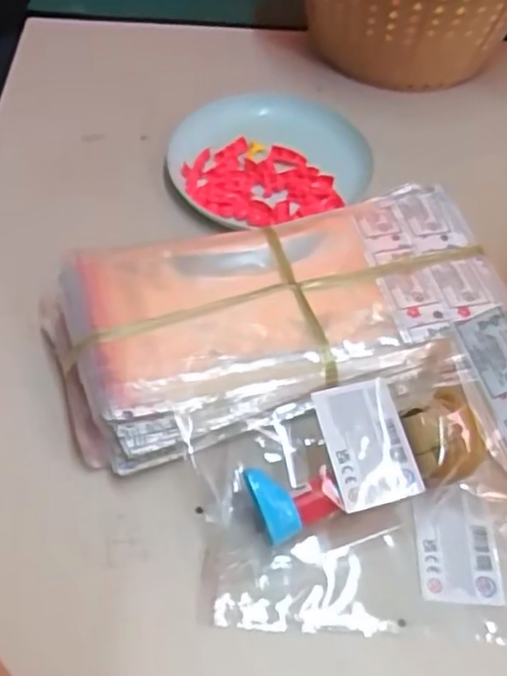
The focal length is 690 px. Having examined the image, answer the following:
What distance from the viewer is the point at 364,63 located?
564 millimetres

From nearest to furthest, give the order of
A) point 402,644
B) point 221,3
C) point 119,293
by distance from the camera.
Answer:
point 402,644 < point 119,293 < point 221,3

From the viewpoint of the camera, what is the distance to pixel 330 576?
1.116ft

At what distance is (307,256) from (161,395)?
0.127 meters

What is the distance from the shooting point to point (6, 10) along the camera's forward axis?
1214 millimetres

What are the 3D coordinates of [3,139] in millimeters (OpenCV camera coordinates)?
(-183, -146, 494)

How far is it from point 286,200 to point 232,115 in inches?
3.63

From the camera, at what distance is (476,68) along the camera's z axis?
0.583 metres

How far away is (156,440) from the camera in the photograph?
348mm

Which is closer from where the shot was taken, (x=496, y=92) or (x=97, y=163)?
(x=97, y=163)

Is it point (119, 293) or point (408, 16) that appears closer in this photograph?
point (119, 293)

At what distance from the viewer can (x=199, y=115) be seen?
52.2cm

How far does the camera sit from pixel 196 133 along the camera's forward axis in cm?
51.1

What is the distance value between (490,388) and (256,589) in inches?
6.34

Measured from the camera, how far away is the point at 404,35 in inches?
20.39

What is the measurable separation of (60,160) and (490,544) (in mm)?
385

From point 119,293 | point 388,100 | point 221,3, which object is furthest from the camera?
point 221,3

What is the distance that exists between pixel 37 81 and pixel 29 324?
0.228 metres

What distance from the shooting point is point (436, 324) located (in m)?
0.389

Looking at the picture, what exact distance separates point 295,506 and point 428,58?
37.9cm

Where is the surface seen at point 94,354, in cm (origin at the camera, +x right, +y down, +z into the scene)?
(-8.4, 0.8, 36.3)

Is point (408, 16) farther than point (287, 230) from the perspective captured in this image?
Yes

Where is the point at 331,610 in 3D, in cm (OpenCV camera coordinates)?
(3.7, 12.8, 33.3)
